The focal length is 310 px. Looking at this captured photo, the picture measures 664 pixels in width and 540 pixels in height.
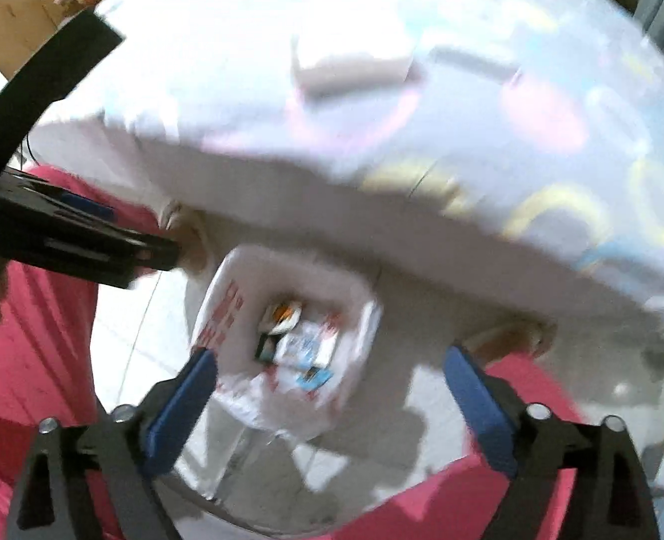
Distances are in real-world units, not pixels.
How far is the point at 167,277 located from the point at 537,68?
0.80 meters

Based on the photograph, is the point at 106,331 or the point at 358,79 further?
the point at 106,331

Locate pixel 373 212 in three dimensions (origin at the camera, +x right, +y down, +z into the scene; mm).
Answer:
(36, -50, 261)

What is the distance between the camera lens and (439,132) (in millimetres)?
198

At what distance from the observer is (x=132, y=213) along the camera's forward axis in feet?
1.32

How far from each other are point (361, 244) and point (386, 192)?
5.99 inches

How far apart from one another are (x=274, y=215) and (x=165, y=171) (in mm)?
158

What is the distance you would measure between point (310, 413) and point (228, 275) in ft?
0.74

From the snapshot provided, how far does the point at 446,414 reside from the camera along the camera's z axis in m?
0.53

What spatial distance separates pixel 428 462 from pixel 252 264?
50.5cm

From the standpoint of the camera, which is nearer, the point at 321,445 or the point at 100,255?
the point at 100,255

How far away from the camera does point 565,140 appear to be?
7.45 inches

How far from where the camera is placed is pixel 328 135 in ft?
0.69

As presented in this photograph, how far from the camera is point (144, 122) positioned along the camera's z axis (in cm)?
24.6

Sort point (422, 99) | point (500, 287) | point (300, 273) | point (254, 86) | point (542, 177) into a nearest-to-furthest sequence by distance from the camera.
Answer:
1. point (542, 177)
2. point (422, 99)
3. point (254, 86)
4. point (500, 287)
5. point (300, 273)

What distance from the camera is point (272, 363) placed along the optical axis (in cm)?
55.0

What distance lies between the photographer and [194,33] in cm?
27.4

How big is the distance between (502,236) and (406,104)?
0.408ft

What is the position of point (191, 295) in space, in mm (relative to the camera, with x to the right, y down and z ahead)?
(-320, 58, 647)

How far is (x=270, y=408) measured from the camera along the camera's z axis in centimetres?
35.7

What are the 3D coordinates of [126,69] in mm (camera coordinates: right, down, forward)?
(-271, -262, 269)

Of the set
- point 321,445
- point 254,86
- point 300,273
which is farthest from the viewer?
point 321,445
